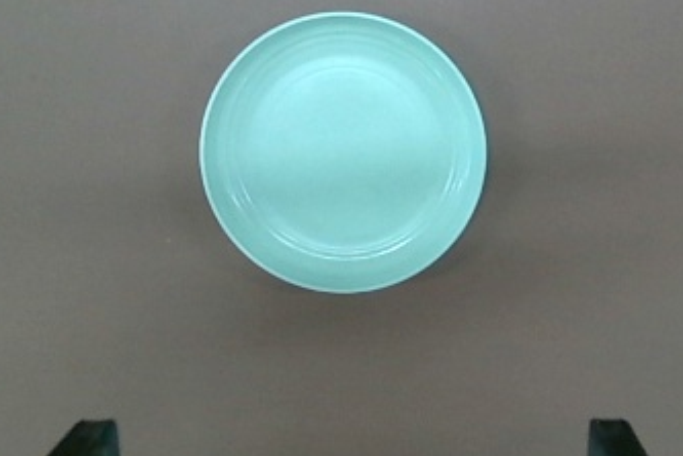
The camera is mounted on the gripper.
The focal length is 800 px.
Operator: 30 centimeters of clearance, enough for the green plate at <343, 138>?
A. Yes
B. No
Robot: A.
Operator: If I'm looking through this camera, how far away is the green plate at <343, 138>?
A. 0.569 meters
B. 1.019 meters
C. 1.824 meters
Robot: A.
